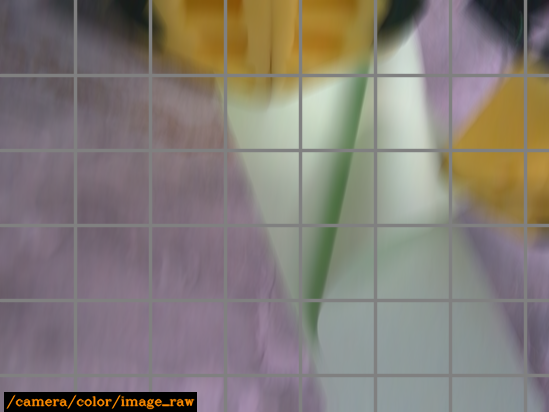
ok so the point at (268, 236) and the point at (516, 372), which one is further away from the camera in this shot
The point at (516, 372).
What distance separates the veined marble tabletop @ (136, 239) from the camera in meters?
0.059 meters.
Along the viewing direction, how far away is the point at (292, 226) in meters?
0.082 meters.
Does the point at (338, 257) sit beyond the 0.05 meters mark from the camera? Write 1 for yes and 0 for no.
1
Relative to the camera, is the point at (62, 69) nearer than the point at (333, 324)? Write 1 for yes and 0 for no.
1
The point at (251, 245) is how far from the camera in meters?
0.074 meters.
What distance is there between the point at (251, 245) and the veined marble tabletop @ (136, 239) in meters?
0.025 meters.
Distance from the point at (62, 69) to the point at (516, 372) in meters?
0.180 meters.
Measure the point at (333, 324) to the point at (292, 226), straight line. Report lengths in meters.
0.026 meters.
